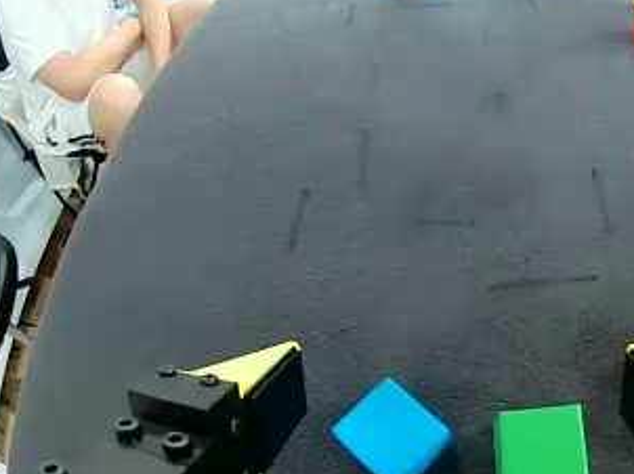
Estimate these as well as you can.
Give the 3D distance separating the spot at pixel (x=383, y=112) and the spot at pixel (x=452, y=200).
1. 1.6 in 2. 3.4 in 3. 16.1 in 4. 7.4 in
2
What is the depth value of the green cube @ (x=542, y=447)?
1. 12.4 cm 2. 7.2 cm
1
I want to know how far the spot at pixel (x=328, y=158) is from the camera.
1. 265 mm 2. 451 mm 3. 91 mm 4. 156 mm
1
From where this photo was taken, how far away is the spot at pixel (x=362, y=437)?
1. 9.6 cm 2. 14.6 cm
2
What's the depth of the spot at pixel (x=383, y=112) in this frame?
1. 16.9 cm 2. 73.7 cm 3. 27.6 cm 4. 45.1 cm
3
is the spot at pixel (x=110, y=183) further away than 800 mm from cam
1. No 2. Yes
1
